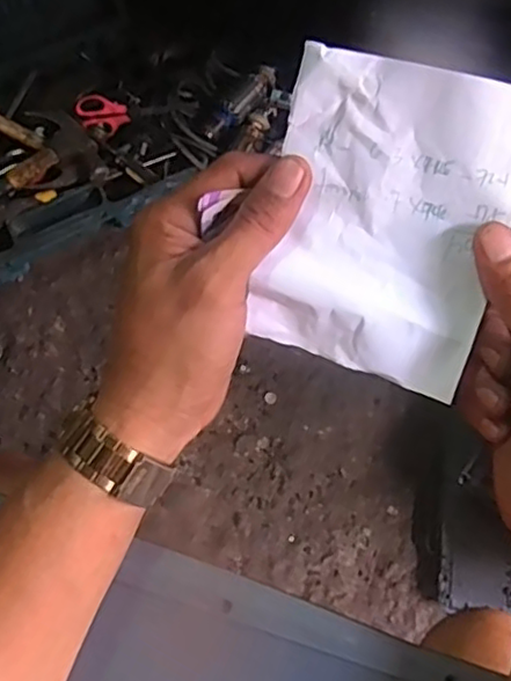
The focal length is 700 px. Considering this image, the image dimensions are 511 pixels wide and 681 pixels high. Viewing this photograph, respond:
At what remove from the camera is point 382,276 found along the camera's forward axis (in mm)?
301

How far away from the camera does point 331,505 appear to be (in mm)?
803

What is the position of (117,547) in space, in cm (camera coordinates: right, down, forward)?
(-6.1, 9.1, 31.3)

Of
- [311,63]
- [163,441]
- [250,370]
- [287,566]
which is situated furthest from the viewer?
[250,370]

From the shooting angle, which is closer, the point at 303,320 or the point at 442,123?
the point at 442,123

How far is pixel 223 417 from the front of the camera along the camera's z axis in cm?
85.7

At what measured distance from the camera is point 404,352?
0.302 meters

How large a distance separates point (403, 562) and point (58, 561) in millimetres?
557

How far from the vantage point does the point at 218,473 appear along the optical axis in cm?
83.1

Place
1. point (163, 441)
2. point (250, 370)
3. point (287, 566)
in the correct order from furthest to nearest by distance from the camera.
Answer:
point (250, 370), point (287, 566), point (163, 441)

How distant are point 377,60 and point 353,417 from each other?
61.0 centimetres

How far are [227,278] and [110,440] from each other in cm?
8.4

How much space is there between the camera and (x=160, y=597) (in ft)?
1.099

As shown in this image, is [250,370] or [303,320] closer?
[303,320]

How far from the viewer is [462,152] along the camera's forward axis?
27.9 centimetres

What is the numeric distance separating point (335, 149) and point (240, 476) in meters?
0.591

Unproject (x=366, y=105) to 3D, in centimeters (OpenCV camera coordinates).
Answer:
(4.5, -9.4, 27.8)

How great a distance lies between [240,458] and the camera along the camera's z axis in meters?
0.836

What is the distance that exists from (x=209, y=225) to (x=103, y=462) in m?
0.109

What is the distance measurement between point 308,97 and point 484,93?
0.069 m

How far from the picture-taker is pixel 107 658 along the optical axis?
33.3 cm

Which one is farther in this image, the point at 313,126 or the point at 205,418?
the point at 205,418

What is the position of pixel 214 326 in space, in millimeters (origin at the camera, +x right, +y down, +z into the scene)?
(-16, -6, 282)
